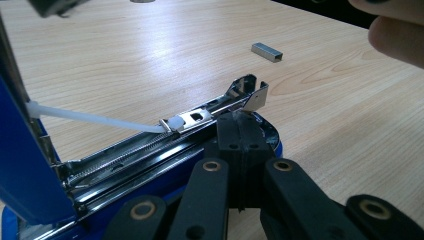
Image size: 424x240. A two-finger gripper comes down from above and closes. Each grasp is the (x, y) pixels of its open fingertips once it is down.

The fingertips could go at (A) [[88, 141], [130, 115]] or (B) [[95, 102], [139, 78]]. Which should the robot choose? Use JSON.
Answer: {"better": "A", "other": "misses"}

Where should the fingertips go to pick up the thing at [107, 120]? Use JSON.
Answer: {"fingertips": [[86, 147], [130, 109]]}

